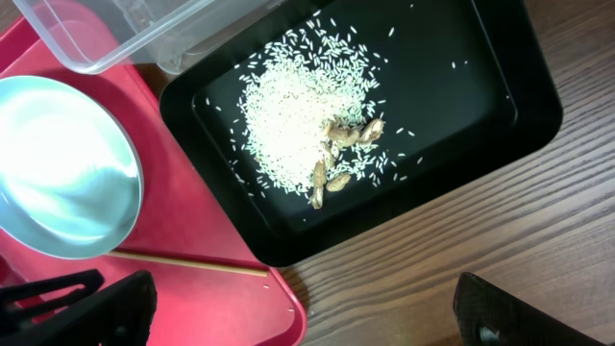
Does reaching the red tray @ column 225, row 308 mean moving the hand left or right? Answer: left
whats the distance gripper tips -> the black tray @ column 479, row 109 Answer: about 0.243m
Tell me whether the red tray @ column 225, row 308 is above or below the gripper axis in the wrist view, and how far. Answer: 0.218m down
